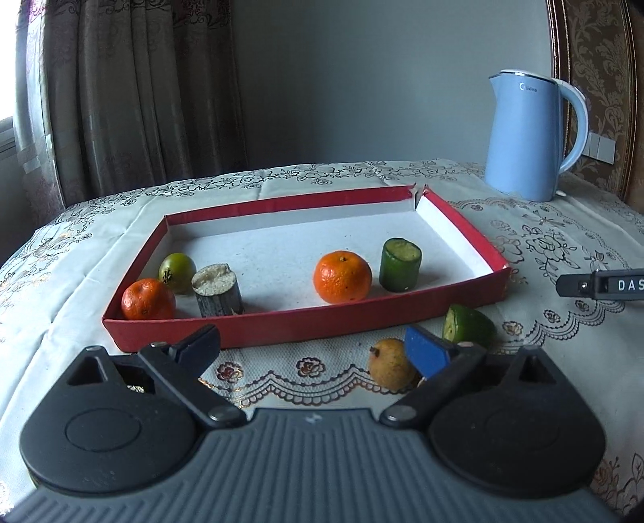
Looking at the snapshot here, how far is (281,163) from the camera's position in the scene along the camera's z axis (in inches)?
48.26

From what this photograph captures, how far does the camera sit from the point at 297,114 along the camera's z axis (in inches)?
43.24

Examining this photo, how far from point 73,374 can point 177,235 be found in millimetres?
283

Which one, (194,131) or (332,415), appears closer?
(332,415)

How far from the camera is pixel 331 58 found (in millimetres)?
945

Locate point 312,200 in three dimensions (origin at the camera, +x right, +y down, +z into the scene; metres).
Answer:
(-0.001, -0.063, 0.346)

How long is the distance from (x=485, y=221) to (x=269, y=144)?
1039mm

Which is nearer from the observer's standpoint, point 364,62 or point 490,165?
point 490,165

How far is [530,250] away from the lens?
279 mm

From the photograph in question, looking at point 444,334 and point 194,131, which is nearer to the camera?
point 444,334

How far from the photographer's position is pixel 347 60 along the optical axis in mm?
927

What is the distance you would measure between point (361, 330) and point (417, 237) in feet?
0.506

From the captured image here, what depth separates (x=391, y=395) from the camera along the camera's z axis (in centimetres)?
15.9

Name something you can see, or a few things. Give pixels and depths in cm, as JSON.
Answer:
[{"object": "red tray", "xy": [282, 328], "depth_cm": 18.5}, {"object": "yellow fruit", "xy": [389, 363], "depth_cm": 15.5}, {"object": "patterned tablecloth", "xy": [101, 250], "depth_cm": 33.1}]

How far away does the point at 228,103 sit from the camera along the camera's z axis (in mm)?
1123

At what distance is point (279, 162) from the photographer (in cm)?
122.8

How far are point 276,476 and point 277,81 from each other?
4.127 ft

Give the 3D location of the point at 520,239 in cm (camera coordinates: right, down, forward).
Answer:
(25.0, -1.8, 30.1)
